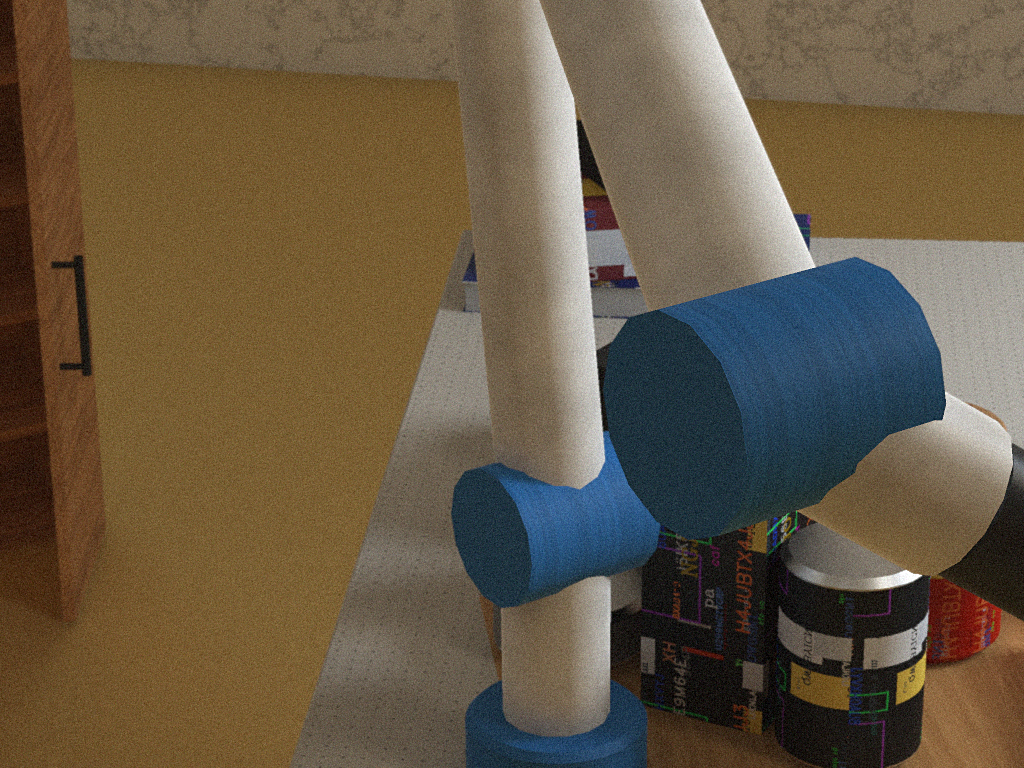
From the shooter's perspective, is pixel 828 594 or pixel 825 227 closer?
pixel 828 594

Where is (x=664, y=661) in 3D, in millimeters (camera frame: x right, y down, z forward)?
(79, 143, 1436)

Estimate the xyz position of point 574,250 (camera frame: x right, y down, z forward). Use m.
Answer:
(0.029, -0.062, 1.286)

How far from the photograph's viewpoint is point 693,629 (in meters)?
1.420

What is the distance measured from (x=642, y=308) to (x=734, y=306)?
1150 millimetres

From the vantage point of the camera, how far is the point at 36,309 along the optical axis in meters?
3.335

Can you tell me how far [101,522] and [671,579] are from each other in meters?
2.111

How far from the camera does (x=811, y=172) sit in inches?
185.84

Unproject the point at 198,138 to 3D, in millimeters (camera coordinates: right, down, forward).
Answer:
(-554, -434, 4926)

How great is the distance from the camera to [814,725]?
1379 millimetres

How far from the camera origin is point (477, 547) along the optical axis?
1.334 m

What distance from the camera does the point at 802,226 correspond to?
2057 millimetres

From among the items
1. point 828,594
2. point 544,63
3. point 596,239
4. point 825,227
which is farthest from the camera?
point 825,227

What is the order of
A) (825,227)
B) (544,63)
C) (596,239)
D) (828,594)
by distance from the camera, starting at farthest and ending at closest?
(825,227), (596,239), (828,594), (544,63)

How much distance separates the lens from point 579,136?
6.559ft

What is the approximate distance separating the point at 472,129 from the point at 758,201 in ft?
1.391

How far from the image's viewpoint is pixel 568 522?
51.31 inches

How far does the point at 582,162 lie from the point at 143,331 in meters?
2.172

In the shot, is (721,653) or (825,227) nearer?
(721,653)

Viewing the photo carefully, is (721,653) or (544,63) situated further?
(721,653)

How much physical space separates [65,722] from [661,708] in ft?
5.581

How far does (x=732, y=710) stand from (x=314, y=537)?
6.753 feet

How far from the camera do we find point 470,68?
4.136 ft
